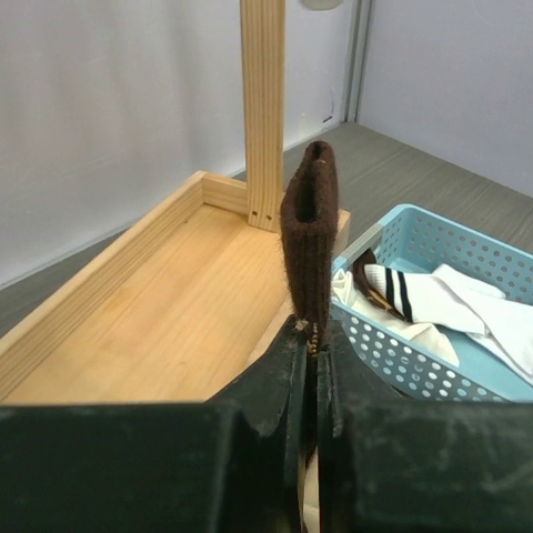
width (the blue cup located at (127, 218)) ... No blue cup visible.
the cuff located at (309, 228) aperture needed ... 0.5 in.
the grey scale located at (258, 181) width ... No grey scale in view.
